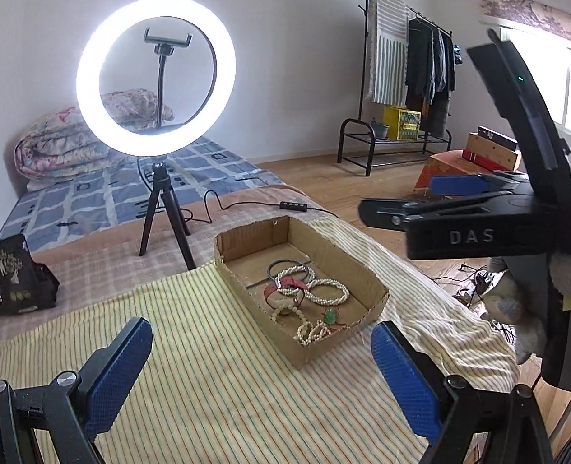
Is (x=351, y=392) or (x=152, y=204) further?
(x=152, y=204)

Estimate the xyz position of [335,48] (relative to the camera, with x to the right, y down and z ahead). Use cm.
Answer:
(43.1, -146.8, 185.8)

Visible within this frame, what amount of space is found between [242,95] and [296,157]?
2.300ft

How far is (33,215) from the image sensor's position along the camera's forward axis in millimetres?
659

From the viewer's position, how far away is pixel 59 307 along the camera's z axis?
35.7 centimetres

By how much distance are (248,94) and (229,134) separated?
1.028 ft

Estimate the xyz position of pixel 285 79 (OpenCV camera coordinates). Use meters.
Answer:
(0.025, -1.108, 1.806)

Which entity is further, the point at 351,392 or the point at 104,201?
the point at 104,201

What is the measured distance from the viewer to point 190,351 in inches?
13.18

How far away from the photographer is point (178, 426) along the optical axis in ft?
0.79

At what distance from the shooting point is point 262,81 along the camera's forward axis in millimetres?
1728

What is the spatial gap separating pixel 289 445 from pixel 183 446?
117 millimetres

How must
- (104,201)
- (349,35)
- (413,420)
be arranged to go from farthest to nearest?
(349,35) > (104,201) > (413,420)

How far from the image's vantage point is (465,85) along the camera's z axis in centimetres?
219.7

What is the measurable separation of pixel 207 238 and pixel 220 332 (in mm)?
257

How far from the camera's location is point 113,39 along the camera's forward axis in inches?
9.69

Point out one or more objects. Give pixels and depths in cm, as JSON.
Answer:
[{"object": "shallow cardboard box", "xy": [366, 275], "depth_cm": 41.7}]

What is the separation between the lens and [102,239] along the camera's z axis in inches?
21.27
